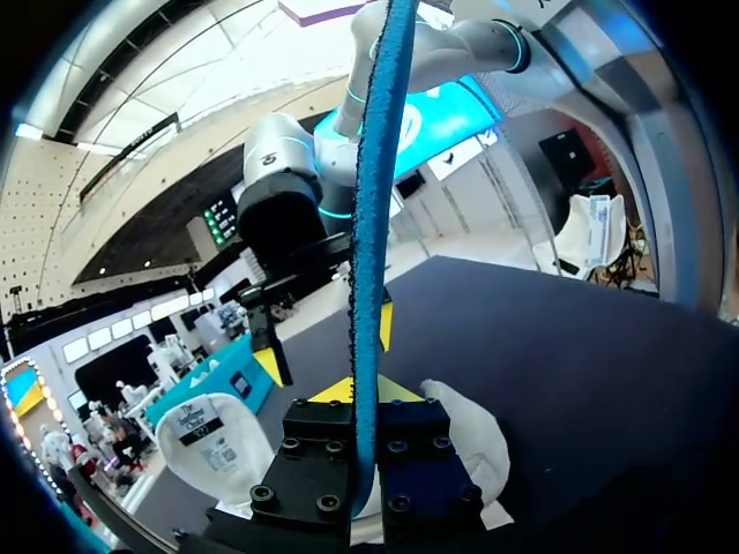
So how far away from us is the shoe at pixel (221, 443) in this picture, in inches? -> Close to 4.8 inches.
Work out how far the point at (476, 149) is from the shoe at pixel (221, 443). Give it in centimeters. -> ~407.1 centimeters
